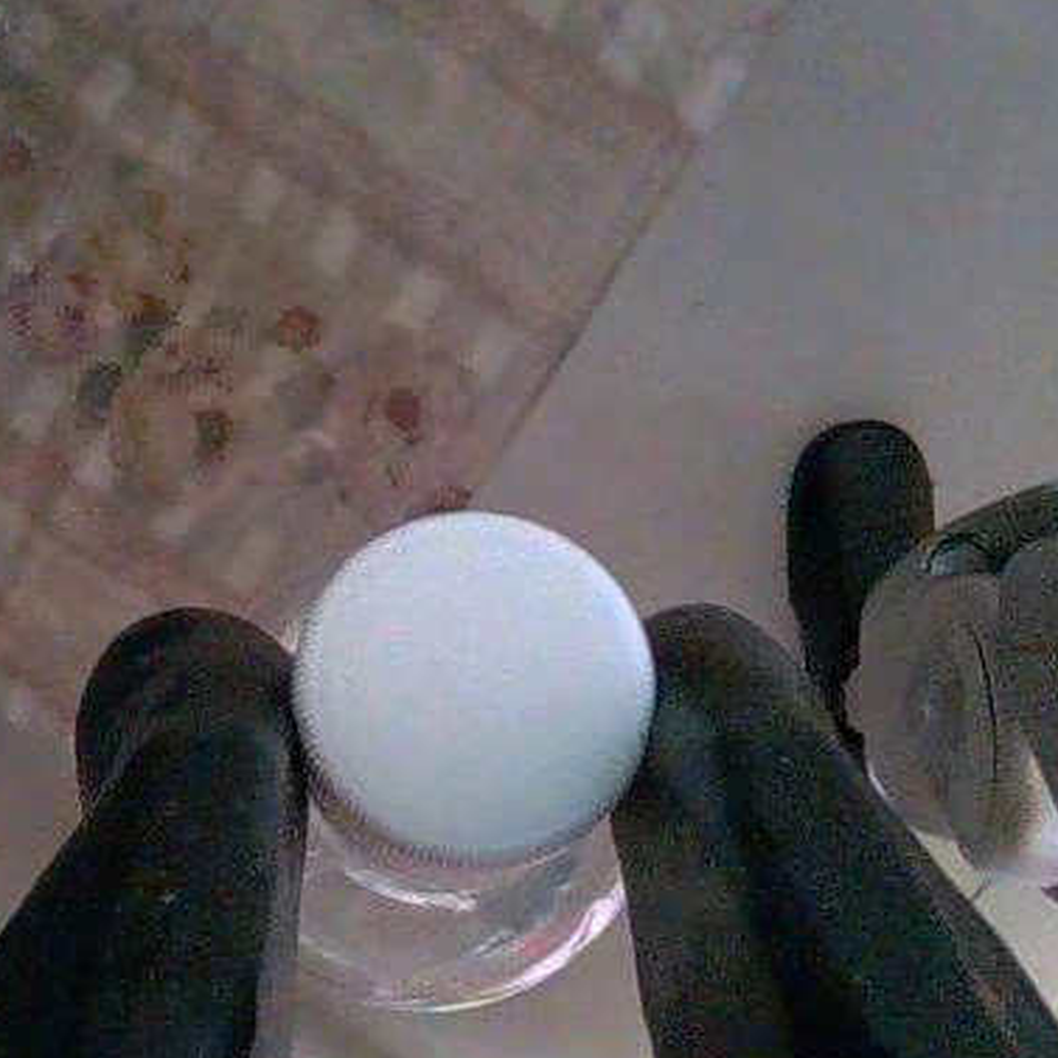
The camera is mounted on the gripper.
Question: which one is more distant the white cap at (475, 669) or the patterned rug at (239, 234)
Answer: the patterned rug

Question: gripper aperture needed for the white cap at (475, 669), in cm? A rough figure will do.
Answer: roughly 3 cm

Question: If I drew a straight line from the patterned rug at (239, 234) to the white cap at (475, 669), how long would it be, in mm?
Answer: roughly 595 mm

